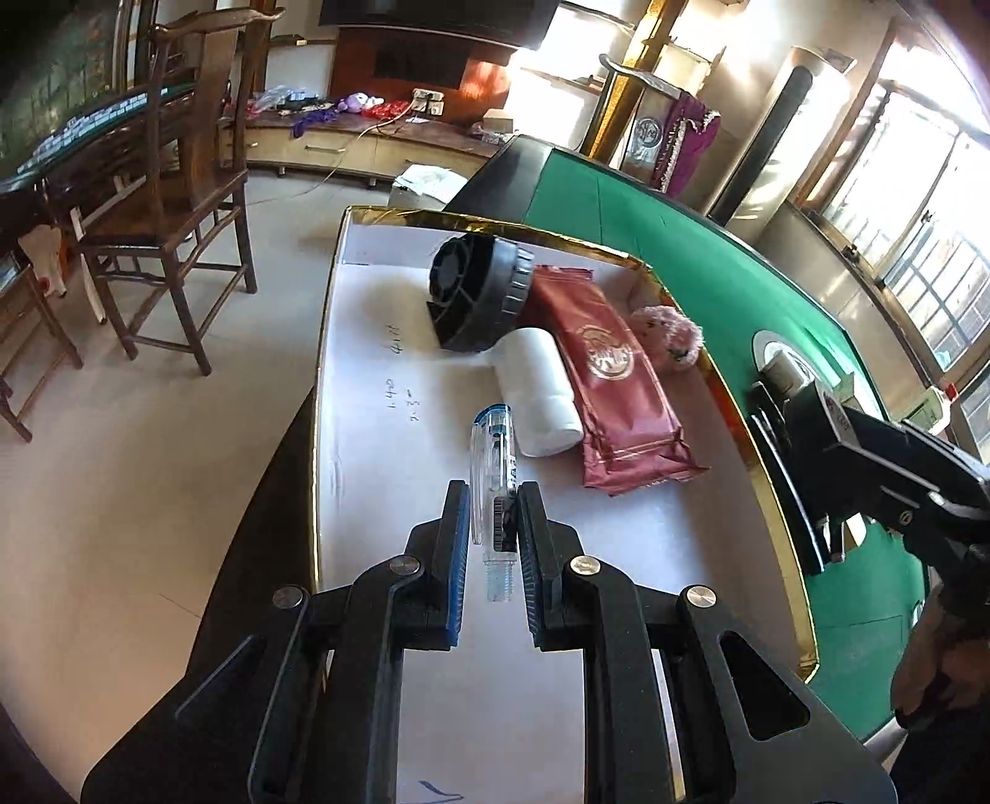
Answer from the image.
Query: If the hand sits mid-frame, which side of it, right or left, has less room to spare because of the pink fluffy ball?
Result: right
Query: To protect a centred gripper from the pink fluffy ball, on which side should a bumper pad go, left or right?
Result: right
